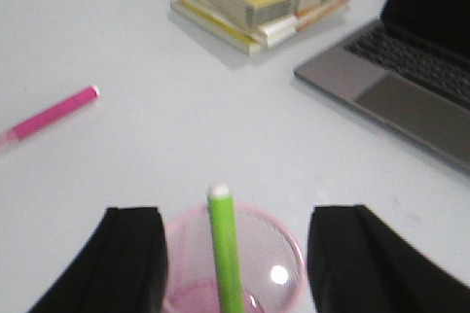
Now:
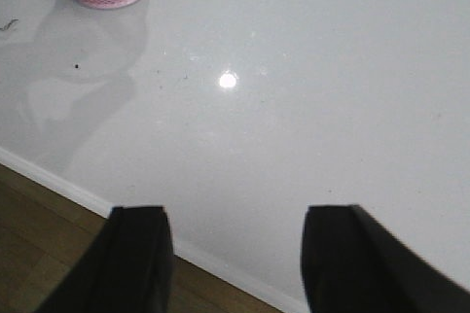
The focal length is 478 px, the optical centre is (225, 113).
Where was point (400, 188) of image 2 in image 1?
out of view
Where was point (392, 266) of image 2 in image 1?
on the gripper
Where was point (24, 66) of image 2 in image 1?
out of view
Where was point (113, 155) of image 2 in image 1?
out of view
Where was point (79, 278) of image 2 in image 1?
on the gripper
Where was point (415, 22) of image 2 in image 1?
out of view
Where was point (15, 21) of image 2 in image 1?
out of view
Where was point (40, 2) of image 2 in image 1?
out of view
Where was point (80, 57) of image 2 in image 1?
out of view
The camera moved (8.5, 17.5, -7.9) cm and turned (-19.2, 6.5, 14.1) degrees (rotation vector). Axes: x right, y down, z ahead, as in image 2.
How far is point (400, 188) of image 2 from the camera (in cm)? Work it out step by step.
Match in image 1: out of view, so can't triangulate
Estimated depth ≈ 34.8 cm
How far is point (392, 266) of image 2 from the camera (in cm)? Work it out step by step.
Match in image 1: it moves with the camera, so can't triangulate
Estimated depth ≈ 8.2 cm
